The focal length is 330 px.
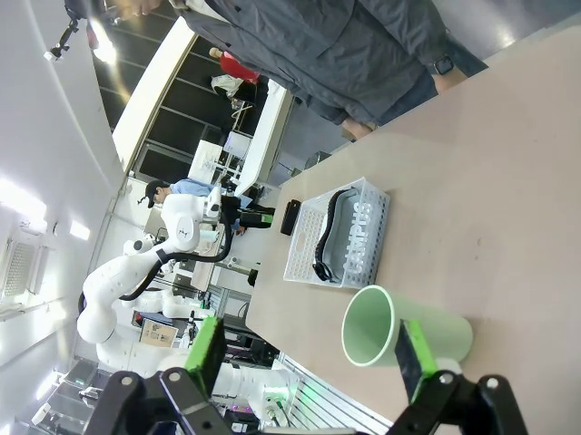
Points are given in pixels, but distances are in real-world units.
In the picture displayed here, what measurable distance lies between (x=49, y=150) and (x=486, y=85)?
14.488 feet

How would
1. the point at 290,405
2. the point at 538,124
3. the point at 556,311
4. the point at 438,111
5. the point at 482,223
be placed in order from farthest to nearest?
1. the point at 290,405
2. the point at 438,111
3. the point at 482,223
4. the point at 538,124
5. the point at 556,311

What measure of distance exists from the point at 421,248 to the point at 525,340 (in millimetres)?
276

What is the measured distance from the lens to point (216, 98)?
18.238 feet

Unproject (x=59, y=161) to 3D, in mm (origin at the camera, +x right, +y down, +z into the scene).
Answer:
(-3006, -880, 3639)

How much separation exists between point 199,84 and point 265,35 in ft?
18.081

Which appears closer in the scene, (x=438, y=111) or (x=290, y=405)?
(x=438, y=111)

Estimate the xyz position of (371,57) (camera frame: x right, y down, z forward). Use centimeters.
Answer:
(18.2, -35.9, 62.0)

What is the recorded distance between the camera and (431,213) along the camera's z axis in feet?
1.816

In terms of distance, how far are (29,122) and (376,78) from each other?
3.738m

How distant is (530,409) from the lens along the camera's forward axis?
0.256 m

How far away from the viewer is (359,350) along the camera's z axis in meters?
0.353

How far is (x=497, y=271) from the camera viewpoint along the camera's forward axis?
0.376 meters

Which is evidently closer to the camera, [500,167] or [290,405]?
[500,167]

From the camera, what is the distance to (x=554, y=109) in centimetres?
31.1

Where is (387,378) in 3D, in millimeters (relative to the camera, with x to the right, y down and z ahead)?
(183, 271, 534)

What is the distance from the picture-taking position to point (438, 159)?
0.563 metres

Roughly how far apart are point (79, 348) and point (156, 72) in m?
5.166

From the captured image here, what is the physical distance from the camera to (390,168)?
28.75 inches

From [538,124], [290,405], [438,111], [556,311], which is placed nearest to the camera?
[556,311]

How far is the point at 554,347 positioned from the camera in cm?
25.8

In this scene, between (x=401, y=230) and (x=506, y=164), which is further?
(x=401, y=230)

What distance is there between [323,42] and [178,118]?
5.496m
